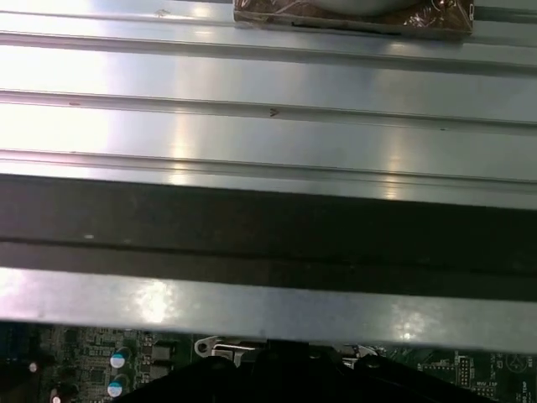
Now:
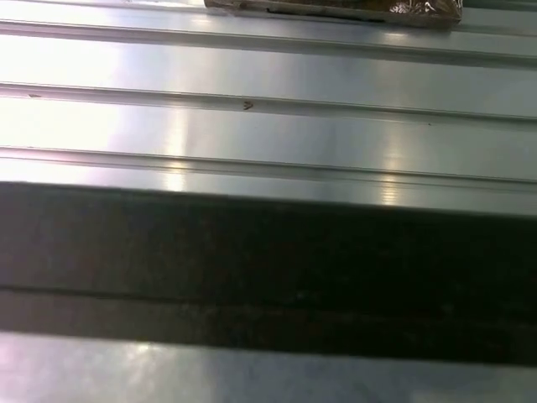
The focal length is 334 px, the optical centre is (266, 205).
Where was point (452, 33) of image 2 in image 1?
[465, 44]
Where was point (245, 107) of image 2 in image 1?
[269, 114]
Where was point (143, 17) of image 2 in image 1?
[174, 30]
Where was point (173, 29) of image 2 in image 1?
[202, 42]
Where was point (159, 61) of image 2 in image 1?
[190, 71]
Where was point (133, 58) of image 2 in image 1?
[165, 68]
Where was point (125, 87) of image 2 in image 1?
[158, 96]
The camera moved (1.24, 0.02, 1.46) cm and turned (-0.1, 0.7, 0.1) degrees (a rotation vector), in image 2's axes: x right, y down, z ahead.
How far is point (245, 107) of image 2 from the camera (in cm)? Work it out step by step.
Match in image 1: (269, 114)
Lens distortion: small
With the camera's turn undone = (269, 114) rotated by (0.1, -0.7, -0.1) degrees = (265, 113)
Parallax in x = 265 - 245 = 20 px
Pixels from centre = 265 - 266 = -1 px
Depth = (focal length × move right - pixels from centre × move ahead) / parallax = (334 × 1.24 - (-1) × 1.46) / 20 = (414.16 - (-1.46)) / 20 = 415.62 / 20 = 20.8 cm
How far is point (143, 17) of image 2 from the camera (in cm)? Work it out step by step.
Match in image 1: (174, 30)
Lens distortion: small
With the camera's turn undone = (174, 30) rotated by (0.1, -0.7, -0.1) degrees = (169, 29)
Parallax in x = 169 - 143 = 26 px
Pixels from centre = 169 - 266 = -97 px
Depth = (focal length × move right - pixels from centre × move ahead) / parallax = (334 × 1.24 - (-97) × 1.46) / 26 = (414.16 - (-141.62)) / 26 = 555.78 / 26 = 21.4 cm
